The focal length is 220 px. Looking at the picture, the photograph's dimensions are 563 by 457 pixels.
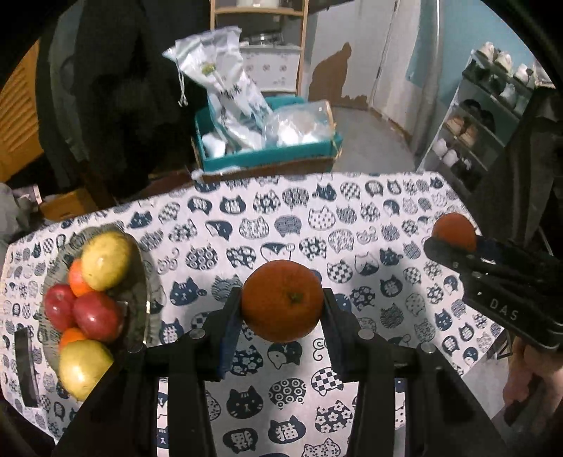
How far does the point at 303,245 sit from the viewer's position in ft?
1.00

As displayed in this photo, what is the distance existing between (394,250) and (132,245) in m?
0.38

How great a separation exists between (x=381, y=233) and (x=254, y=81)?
59.3cm

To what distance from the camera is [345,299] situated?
26.4cm

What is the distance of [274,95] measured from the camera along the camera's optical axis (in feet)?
2.03

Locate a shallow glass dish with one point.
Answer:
(139, 268)

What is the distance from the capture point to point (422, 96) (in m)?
0.96

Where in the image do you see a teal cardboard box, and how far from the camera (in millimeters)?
(267, 158), 461 millimeters

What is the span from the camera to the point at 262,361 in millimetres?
210

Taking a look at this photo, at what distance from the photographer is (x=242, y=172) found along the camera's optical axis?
46.7 cm

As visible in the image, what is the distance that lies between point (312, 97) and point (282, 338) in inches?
69.09

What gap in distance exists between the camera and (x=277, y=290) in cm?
9.6

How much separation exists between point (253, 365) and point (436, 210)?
1.469 ft

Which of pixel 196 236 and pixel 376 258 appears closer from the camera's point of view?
pixel 196 236

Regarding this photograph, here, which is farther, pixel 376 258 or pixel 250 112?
pixel 250 112

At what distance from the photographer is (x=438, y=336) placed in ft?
0.76

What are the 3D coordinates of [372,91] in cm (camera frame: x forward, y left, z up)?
(141.7, -78.7, 124.7)

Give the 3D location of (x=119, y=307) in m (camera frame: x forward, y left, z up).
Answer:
(0.201, 0.197, -0.087)

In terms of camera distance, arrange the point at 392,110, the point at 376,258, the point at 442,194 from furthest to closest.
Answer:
1. the point at 392,110
2. the point at 442,194
3. the point at 376,258
